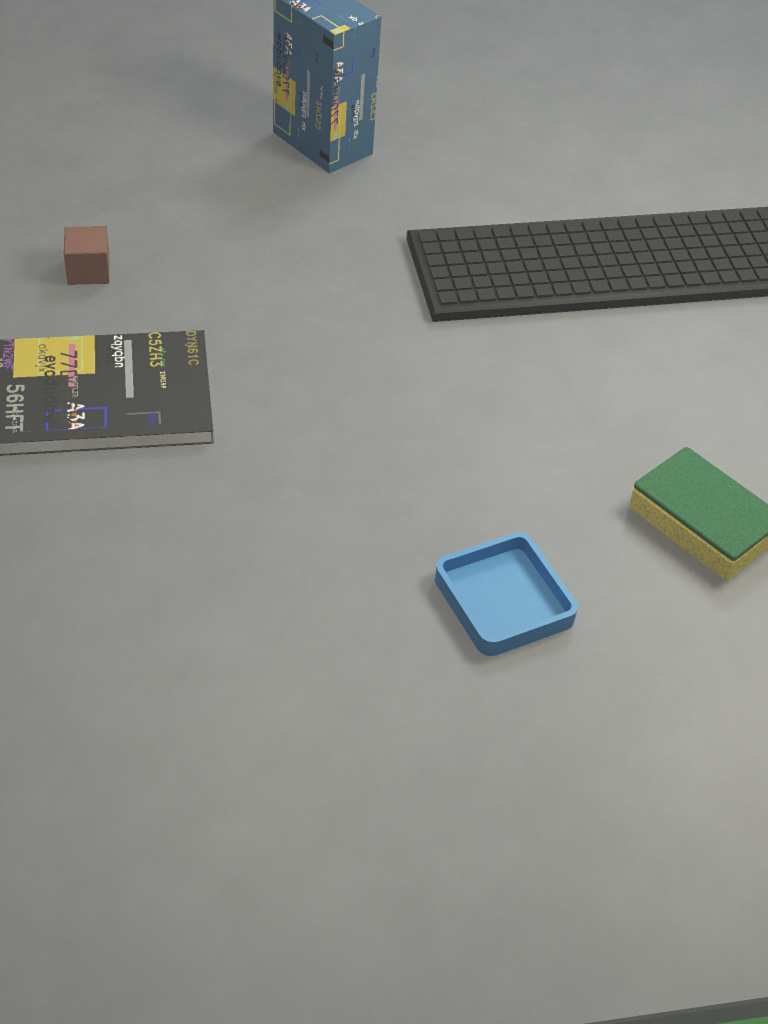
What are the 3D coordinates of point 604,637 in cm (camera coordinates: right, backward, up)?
(17.4, -115.8, -9.9)

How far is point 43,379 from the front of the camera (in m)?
1.30

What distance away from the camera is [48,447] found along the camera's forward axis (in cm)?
125.5

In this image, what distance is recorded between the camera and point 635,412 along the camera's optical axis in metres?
1.34

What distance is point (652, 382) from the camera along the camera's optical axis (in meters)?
1.36

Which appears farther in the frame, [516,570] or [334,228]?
[334,228]

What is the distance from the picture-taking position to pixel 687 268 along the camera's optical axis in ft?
4.78

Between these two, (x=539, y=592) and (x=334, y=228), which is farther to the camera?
(x=334, y=228)

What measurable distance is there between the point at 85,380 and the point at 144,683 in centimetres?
32.5

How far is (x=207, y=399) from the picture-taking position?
1.29 meters

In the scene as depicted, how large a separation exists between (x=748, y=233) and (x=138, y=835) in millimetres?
888

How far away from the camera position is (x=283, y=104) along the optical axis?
5.125ft

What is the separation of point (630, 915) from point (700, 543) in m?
0.34

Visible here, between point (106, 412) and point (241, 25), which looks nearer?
point (106, 412)

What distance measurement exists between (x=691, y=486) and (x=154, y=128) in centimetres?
73.8

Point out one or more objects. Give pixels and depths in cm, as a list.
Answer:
- block (86, 255): 138.5 cm
- box (326, 79): 148.2 cm

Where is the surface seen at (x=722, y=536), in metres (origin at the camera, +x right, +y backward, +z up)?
(0.275, -1.196, -0.020)

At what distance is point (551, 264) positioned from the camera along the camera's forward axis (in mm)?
1448
